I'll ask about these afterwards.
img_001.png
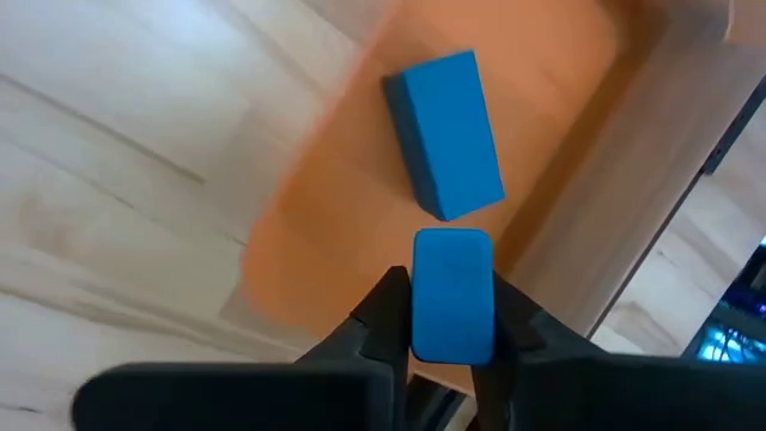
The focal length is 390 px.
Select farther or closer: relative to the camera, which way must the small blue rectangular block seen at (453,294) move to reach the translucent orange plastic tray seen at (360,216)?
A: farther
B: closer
A
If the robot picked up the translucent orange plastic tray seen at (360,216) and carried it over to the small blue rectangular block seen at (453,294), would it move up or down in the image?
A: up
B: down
B
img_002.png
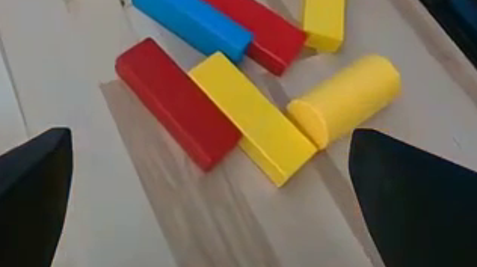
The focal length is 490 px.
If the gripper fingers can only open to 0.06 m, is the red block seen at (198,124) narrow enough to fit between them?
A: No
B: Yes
B
